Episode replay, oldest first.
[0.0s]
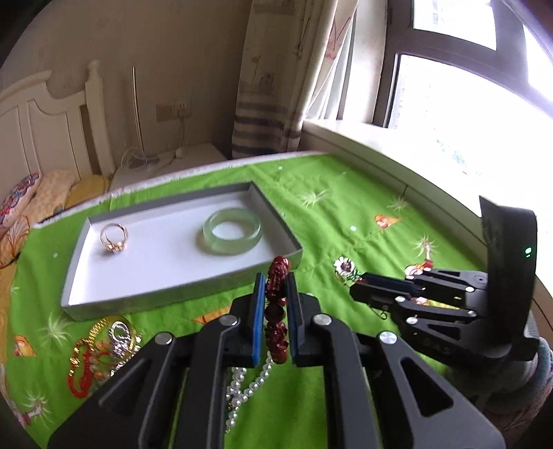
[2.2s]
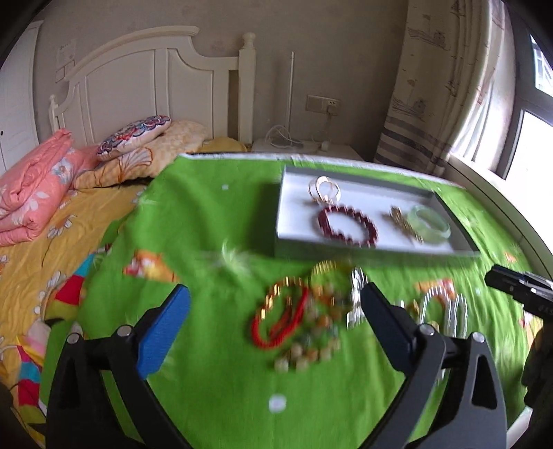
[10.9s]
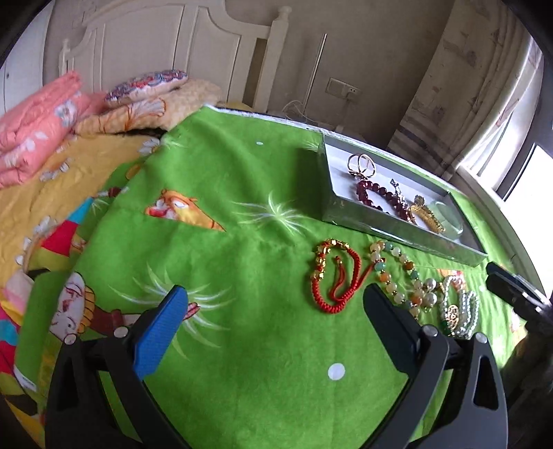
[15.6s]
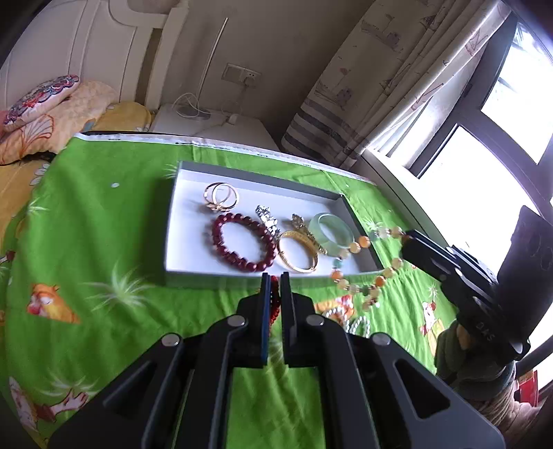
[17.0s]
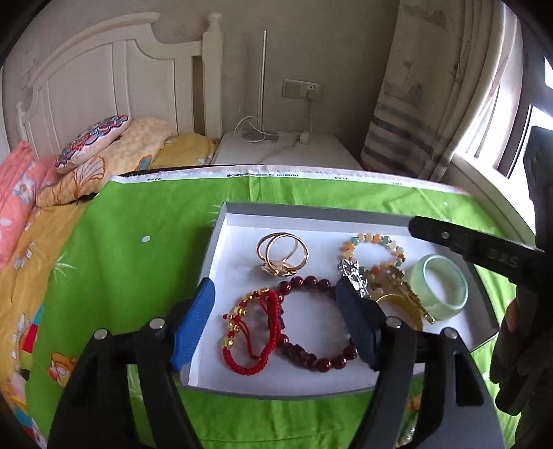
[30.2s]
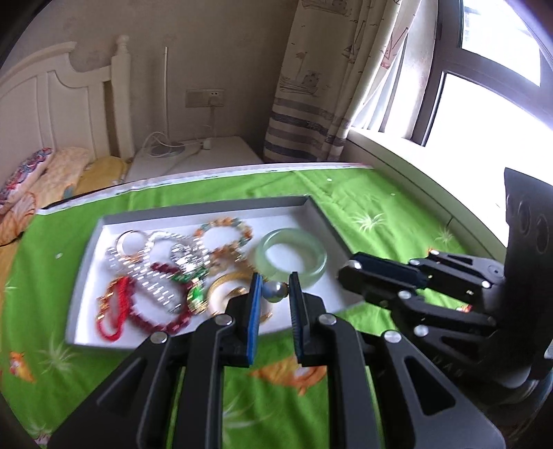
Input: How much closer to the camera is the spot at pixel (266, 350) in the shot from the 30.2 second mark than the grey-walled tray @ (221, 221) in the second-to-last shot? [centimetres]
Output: 3.8 cm
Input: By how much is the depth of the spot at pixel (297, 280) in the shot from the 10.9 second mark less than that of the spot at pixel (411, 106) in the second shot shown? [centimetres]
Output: 46.8 cm
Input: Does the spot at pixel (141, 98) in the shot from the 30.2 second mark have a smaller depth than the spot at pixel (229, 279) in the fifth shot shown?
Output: No
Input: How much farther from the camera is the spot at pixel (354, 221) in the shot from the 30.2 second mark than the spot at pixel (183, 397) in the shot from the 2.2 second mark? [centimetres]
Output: 21.3 cm
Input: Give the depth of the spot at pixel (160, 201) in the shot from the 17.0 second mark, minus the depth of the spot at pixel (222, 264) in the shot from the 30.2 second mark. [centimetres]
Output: 3.6 cm
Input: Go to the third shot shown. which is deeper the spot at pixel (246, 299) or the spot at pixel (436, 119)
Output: The spot at pixel (436, 119)
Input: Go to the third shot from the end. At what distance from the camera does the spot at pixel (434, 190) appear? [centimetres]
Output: Roughly 82.4 cm
